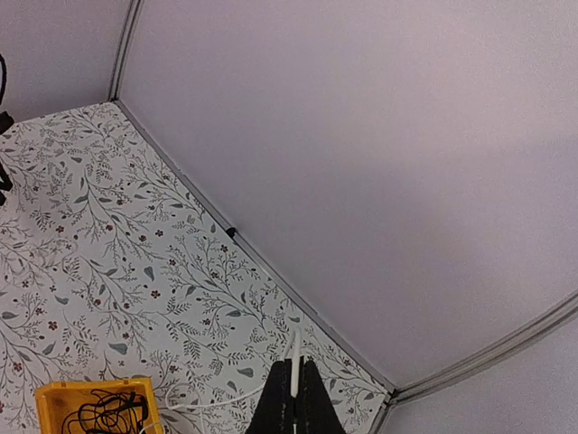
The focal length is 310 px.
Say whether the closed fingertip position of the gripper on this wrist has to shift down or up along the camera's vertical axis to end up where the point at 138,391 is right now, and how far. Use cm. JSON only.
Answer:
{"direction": "down", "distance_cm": 18.9}

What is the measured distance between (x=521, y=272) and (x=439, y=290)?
0.153 m

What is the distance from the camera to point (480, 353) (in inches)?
18.81

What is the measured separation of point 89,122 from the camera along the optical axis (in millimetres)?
703

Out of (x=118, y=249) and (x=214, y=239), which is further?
(x=214, y=239)

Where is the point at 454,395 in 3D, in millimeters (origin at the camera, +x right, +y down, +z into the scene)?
(325, 356, 477)

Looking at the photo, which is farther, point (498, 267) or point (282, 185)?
point (282, 185)

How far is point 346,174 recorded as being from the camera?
0.524m

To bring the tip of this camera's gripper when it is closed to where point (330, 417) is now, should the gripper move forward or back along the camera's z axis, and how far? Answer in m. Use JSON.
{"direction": "back", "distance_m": 0.032}

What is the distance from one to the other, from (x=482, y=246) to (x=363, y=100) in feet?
1.000

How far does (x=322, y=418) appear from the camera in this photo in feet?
0.201

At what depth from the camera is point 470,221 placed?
16.94 inches

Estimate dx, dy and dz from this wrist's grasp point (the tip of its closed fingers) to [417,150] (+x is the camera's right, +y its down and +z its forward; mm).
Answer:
(196, -152, 349)

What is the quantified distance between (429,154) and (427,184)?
0.049 m

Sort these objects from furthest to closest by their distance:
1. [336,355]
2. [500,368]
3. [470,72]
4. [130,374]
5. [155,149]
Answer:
[155,149]
[336,355]
[500,368]
[130,374]
[470,72]

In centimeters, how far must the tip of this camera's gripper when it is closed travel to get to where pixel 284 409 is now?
2.2

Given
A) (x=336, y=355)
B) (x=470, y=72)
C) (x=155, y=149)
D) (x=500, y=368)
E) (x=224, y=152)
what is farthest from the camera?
(x=155, y=149)

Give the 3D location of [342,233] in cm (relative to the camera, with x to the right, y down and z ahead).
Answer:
(9.8, 3.5, 56.9)

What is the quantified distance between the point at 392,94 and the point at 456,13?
166 mm

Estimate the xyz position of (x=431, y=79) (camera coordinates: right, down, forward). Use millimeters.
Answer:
(208, -200, 392)

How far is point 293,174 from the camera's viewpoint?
58.5cm

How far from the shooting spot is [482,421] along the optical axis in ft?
1.158

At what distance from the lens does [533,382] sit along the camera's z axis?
326 mm

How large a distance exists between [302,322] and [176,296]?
26.7 centimetres

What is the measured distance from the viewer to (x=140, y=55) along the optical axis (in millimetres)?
721

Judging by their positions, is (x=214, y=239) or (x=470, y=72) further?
(x=214, y=239)

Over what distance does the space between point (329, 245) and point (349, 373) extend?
28.6cm
